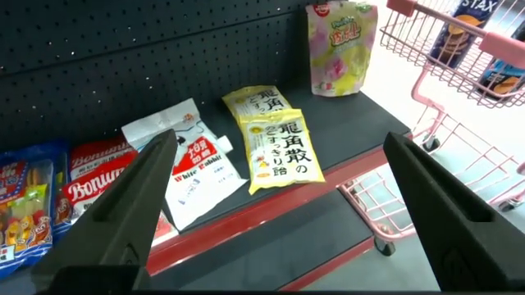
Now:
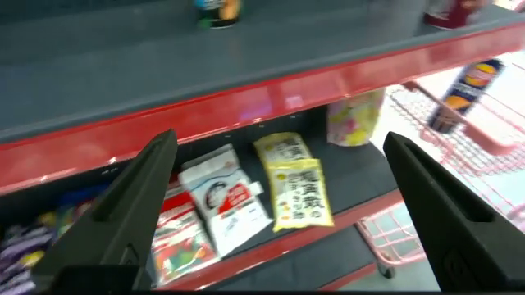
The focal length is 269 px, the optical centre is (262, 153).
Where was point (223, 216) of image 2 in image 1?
[180, 177]
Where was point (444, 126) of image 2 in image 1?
[449, 58]
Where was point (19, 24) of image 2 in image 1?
out of view
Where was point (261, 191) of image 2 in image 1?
[231, 147]
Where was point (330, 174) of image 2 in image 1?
[315, 126]
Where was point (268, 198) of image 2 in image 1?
[241, 157]
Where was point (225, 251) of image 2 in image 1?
[184, 223]
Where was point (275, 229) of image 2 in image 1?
[250, 190]
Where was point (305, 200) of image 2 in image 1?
[287, 153]
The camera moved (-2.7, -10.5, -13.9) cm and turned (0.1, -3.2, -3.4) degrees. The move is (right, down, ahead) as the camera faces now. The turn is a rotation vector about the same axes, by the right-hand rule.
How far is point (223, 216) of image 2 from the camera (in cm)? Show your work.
In image 1: (180, 177)
Lens distortion: small
Without the rotation = (180, 177) rotated by (-0.1, 3.2, 3.4) degrees = (195, 173)
Disparity in y = 173 − 216 = -43 px
Pixels from centre = 173 − 153 = 20 px
Depth = (focal length × move down − pixels from centre × move ahead) ÷ disparity = (269 × (-10.5) − 20 × (-13.9)) ÷ (-43) = (-2824.5 − (-278)) ÷ (-43) = -2546.5 ÷ (-43) = 59.2 cm
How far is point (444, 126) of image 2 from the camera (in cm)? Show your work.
In image 1: (449, 58)
Lens distortion: small
Without the rotation = (449, 58) rotated by (-0.1, 3.2, 3.4) degrees = (478, 67)
Disparity in y = 67 − 126 = -59 px
Pixels from centre = 67 − 153 = -86 px
Depth = (focal length × move down − pixels from centre × move ahead) ÷ disparity = (269 × (-10.5) − (-86) × (-13.9)) ÷ (-59) = (-2824.5 − 1195.4) ÷ (-59) = -4019.9 ÷ (-59) = 68.1 cm
